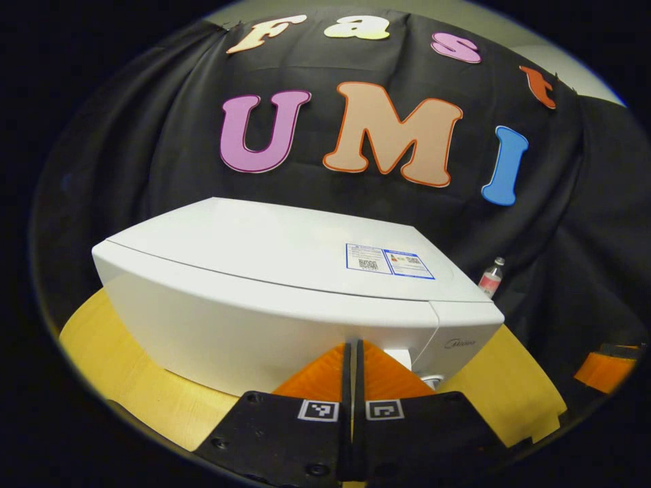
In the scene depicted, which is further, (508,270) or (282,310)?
(508,270)

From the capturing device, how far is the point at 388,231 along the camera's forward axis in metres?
0.30

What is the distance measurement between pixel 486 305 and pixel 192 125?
0.94m

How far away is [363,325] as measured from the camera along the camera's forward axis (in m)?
0.12

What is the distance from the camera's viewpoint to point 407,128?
475 mm

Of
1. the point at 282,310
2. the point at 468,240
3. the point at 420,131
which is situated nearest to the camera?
the point at 282,310

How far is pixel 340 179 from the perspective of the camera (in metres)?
0.57

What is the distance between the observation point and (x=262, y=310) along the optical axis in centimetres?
12.1

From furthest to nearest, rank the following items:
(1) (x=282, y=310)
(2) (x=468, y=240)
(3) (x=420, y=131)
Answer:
(2) (x=468, y=240) > (3) (x=420, y=131) > (1) (x=282, y=310)

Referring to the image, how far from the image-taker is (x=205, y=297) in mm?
121

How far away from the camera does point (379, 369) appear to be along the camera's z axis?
0.318 feet

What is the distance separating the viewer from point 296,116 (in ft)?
1.72

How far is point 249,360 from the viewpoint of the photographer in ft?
0.48

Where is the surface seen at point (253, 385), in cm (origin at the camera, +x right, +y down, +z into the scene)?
(-7.9, 16.1, 16.7)

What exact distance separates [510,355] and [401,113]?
0.77 m

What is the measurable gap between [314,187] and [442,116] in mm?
436

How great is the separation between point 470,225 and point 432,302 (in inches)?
21.72

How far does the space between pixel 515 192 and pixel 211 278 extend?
31.14 inches

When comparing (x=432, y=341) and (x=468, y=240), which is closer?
(x=432, y=341)

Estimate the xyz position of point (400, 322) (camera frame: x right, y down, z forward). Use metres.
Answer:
(0.046, 0.057, 0.123)

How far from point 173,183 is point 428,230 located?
0.90m

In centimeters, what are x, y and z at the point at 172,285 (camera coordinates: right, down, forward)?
(-10.7, 3.1, 12.0)

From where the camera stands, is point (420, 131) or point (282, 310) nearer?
point (282, 310)
